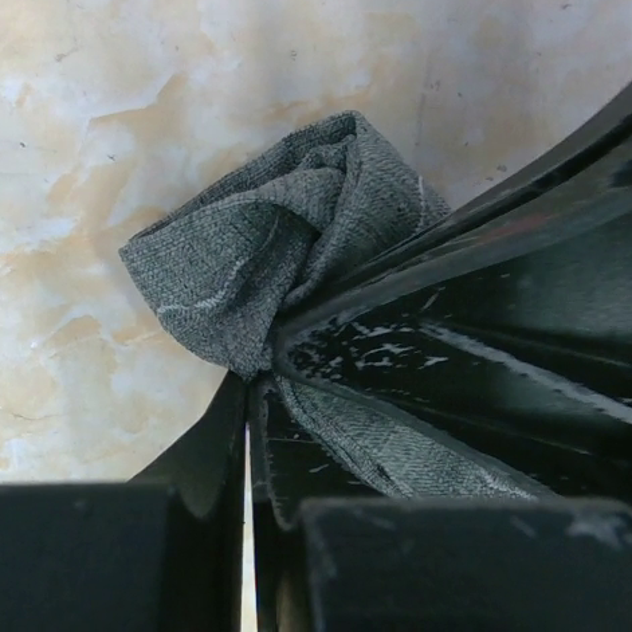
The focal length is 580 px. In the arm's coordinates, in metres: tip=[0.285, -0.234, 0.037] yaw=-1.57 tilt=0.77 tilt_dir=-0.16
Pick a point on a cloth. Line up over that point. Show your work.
Cloth: pixel (326, 201)
Spot straight below the gripper: (239, 367)
Gap right in the picture ≈ 0.015 m
Gap up in the picture ≈ 0.046 m
Picture right, in the arm's axes = (cos(yaw), sin(yaw)) = (cos(-1.57), sin(-1.57)) = (0.001, -1.000)
Picture up, in the arm's axes = (-sin(yaw), cos(yaw)) = (1.000, 0.001)
Move = gap right * picture right + gap up * picture up = 0.015 * (0.001, -1.000) + 0.046 * (1.000, 0.001) = (0.046, -0.015) m
Target = tip + move = (0.285, -0.234) + (0.046, -0.015) = (0.331, -0.249) m
Distance to move = sqrt(0.046^2 + (-0.015)^2) = 0.048 m
Lined up to begin with (within 0.02 m)? 0.048 >= 0.02, so no
